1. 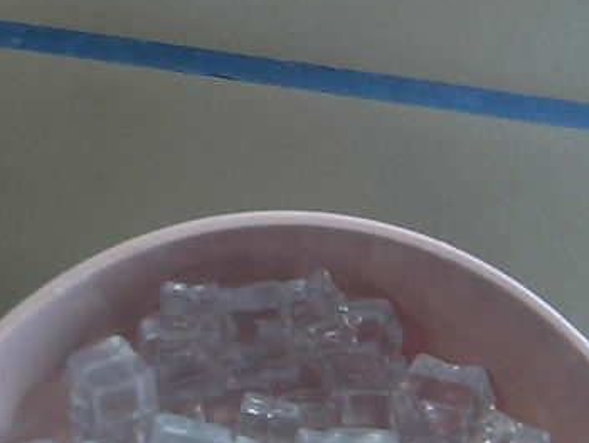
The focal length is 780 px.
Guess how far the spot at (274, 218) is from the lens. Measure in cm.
18.7 cm
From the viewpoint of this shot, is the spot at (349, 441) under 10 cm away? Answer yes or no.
No
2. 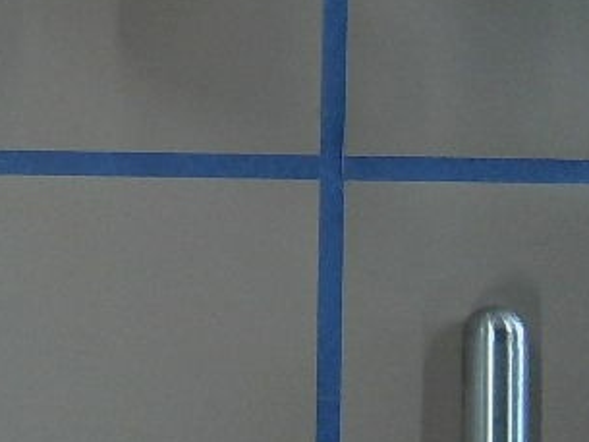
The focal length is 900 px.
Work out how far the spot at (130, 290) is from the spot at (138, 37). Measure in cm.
10.2 cm
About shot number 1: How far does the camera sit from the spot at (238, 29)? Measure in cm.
28.8 cm
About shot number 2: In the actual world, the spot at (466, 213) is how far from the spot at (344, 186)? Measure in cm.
5.0 cm
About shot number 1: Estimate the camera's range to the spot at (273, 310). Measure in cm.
23.9 cm
